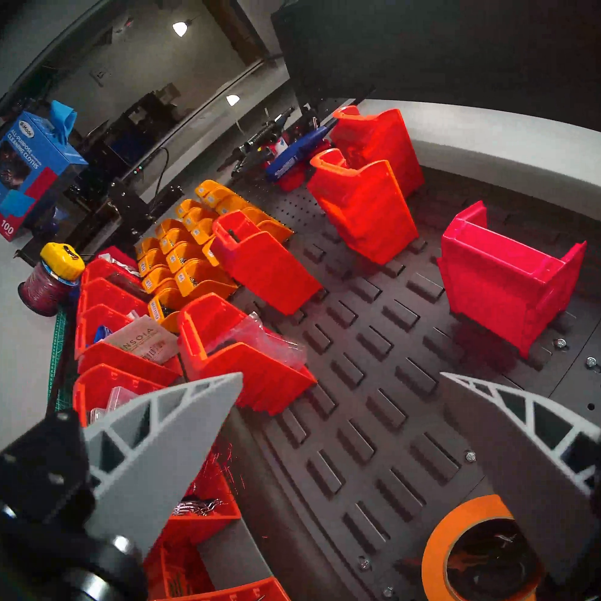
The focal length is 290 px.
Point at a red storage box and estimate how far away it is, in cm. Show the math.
Position in the image: (272, 385)
Edges: (179, 312), (285, 407)
Span in the image = √((285 − 179)² + (407 − 312)²) = 142 px
True span ≈ 17.5 cm
Depth = focal length × true span ÷ span in the image = 290 × 17.5 ÷ 142 = 35.7 cm
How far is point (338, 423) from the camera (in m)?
0.350
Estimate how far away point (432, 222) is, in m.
0.452
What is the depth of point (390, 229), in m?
0.403
